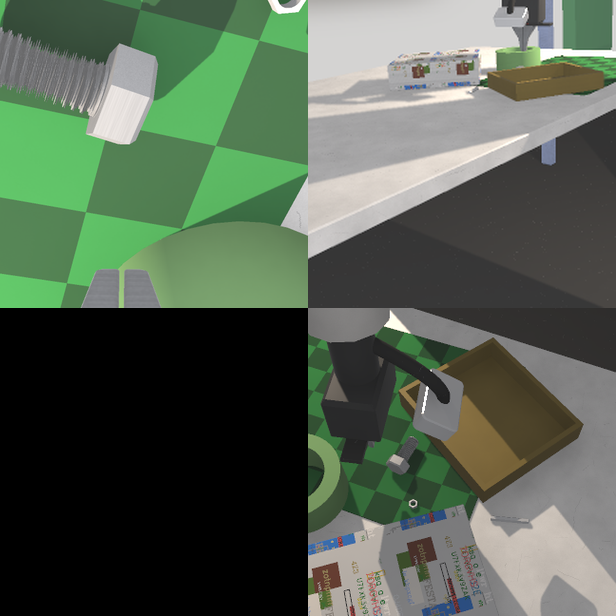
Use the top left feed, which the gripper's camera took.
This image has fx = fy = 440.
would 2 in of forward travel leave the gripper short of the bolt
no
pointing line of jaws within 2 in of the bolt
yes
